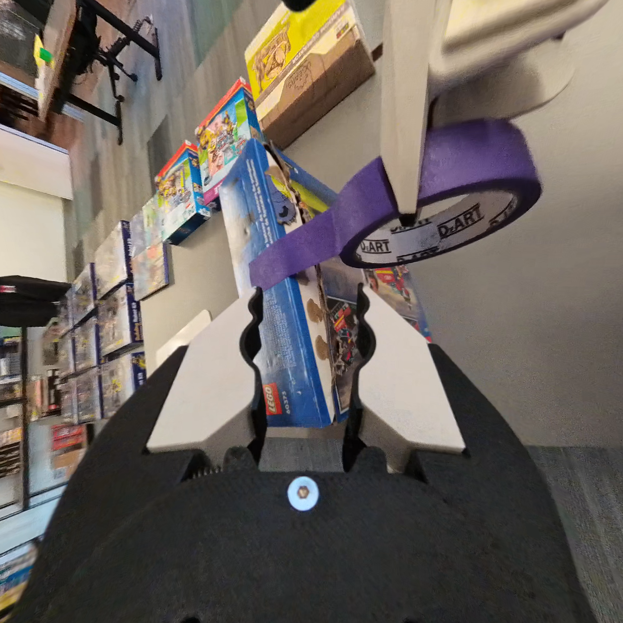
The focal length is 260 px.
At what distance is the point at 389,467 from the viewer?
0.224 feet

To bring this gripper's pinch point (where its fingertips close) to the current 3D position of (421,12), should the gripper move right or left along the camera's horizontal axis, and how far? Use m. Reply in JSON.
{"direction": "right", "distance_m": 0.033}

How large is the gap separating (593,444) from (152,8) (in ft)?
14.682

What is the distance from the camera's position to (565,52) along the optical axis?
0.095m

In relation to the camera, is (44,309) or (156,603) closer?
(156,603)

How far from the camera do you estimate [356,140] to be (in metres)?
0.433

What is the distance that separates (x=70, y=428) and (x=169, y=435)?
4.905 meters

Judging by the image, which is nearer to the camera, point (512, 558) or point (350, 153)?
point (512, 558)

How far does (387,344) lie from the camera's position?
92 mm

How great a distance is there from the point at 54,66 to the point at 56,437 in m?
4.051

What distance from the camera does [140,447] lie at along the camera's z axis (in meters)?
0.062

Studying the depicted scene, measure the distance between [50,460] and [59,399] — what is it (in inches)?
118.65

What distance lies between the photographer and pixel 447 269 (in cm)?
34.8

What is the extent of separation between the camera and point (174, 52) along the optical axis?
2396 mm

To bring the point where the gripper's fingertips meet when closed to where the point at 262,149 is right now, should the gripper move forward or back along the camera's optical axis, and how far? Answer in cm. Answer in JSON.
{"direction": "forward", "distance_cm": 2.3}

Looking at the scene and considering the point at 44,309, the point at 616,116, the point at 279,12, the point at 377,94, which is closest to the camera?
the point at 616,116

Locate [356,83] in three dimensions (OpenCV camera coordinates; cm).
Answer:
(7.2, -37.0, 42.4)

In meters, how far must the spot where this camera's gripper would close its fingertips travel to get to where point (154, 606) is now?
0.130

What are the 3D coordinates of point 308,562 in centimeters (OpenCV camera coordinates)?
(-0.1, 4.0, 4.2)

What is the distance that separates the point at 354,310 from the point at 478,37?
0.482 ft

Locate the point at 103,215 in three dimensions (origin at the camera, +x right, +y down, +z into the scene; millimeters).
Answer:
(-2747, -1265, 3460)

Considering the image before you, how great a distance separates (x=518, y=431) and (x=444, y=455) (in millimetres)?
332

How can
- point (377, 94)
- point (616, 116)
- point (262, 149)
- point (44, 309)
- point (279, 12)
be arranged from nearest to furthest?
point (262, 149) < point (616, 116) < point (377, 94) < point (279, 12) < point (44, 309)

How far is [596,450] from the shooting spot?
30.53 inches

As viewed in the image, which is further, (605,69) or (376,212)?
(605,69)

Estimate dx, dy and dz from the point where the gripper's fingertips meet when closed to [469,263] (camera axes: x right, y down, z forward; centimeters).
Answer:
(20.2, -4.7, 18.1)

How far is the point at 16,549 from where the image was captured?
8.971 feet
